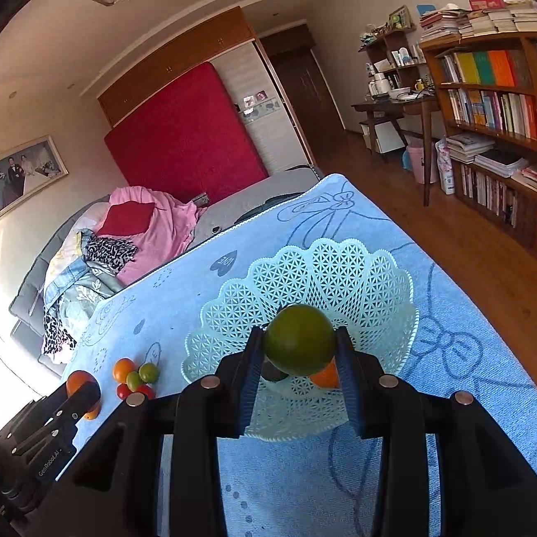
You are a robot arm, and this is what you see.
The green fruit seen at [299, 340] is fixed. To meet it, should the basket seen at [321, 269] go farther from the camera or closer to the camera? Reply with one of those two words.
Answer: Closer.
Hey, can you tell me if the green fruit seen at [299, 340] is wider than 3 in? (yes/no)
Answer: No.
